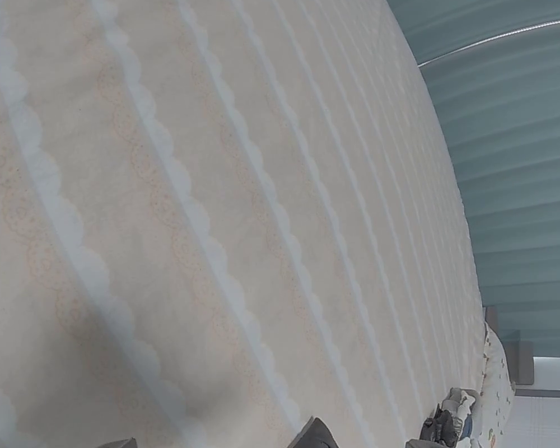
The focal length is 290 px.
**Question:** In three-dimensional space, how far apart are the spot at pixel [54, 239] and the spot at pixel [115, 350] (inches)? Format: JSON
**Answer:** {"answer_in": 2.6}

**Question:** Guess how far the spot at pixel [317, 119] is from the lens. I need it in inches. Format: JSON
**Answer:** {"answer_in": 13.2}

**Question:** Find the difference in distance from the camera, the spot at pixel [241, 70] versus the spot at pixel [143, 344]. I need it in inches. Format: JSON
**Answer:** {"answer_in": 4.8}

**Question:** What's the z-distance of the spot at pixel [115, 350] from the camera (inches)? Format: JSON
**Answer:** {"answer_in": 5.0}

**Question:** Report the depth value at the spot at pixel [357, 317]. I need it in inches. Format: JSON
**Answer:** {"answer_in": 12.1}

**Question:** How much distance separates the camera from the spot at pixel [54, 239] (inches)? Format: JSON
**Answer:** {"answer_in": 4.8}

